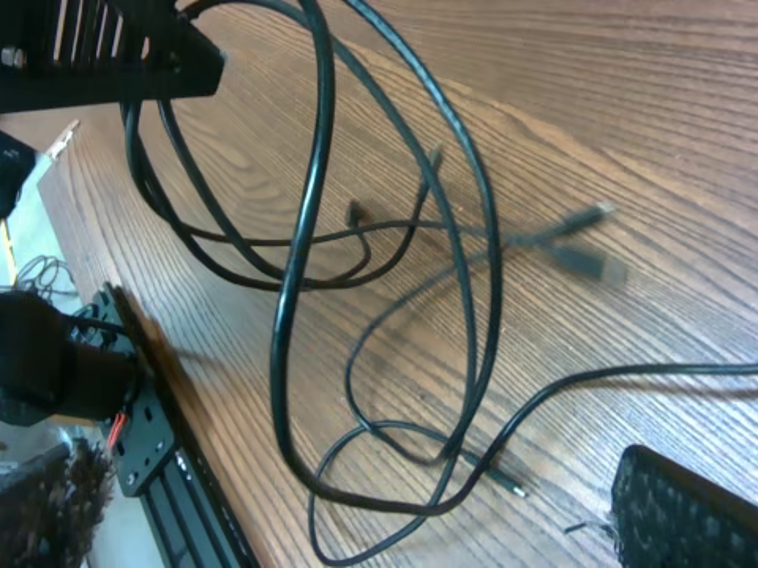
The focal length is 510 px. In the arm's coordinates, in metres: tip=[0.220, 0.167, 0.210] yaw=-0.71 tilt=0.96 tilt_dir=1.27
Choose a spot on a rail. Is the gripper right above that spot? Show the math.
Rail: pixel (195, 500)
Where the gripper would land: (575, 498)
Error right in the picture ≈ -0.274 m
Error up in the picture ≈ 0.000 m
Picture right, in the arm's axes = (cos(yaw), sin(yaw)) = (cos(-0.71), sin(-0.71)) = (0.758, -0.652)
Picture up, in the arm's axes = (-sin(yaw), cos(yaw)) = (0.652, 0.758)
Move = error right * picture right + error up * picture up = -0.274 * (0.758, -0.652) + 0.000 * (0.652, 0.758) = (-0.208, 0.179) m
New position = tip + move = (0.220, 0.167) + (-0.208, 0.179) = (0.012, 0.346) m
Distance to move = sqrt((-0.208)^2 + 0.179^2) = 0.274 m
Lined up (within 0.02 m)? 0.274 >= 0.02, so no
